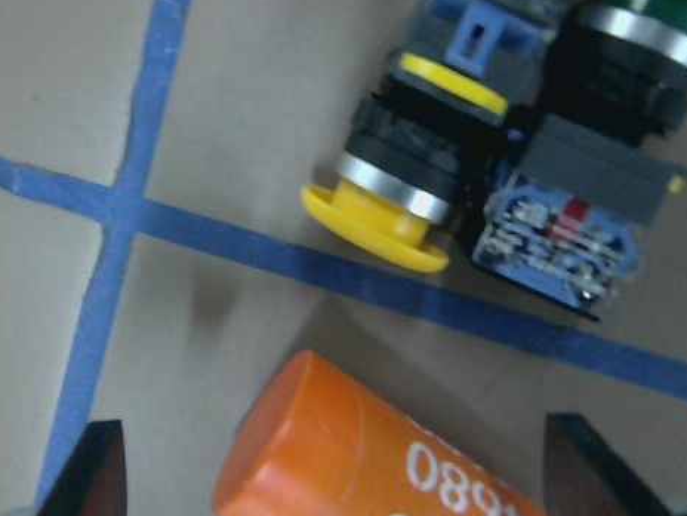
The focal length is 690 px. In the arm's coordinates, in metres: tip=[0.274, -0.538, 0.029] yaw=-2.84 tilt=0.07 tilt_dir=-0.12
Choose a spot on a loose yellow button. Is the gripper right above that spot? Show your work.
Loose yellow button: at (404, 171)
Spot straight below the gripper: (328, 433)
Error right in the picture ≈ 0.018 m
Error up in the picture ≈ 0.061 m
Picture right, in the arm's axes = (cos(yaw), sin(yaw)) = (cos(-2.84), sin(-2.84)) = (-0.955, -0.297)
Picture up, in the arm's axes = (-sin(yaw), cos(yaw)) = (0.297, -0.955)
Move = error right * picture right + error up * picture up = 0.018 * (-0.955, -0.297) + 0.061 * (0.297, -0.955) = (0.001, -0.064) m
Target = tip + move = (0.274, -0.538) + (0.001, -0.064) = (0.275, -0.602) m
Length of the move = sqrt(0.001^2 + (-0.064)^2) = 0.064 m
Lined up (within 0.02 m)? 0.064 >= 0.02, so no
